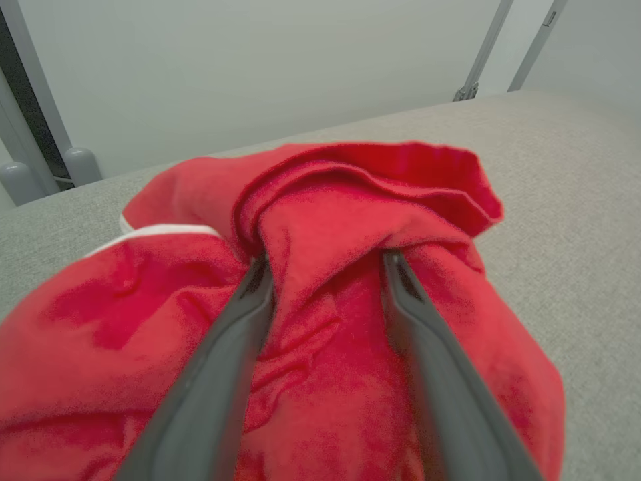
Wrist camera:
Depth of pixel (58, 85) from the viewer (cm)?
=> Estimated at 39.6 cm.
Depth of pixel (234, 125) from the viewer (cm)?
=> Estimated at 58.5 cm.
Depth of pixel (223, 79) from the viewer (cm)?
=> Estimated at 51.6 cm.
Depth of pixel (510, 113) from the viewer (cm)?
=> Estimated at 50.5 cm.
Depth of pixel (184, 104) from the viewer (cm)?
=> Estimated at 50.6 cm.
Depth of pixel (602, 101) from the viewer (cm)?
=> Estimated at 70.4 cm.
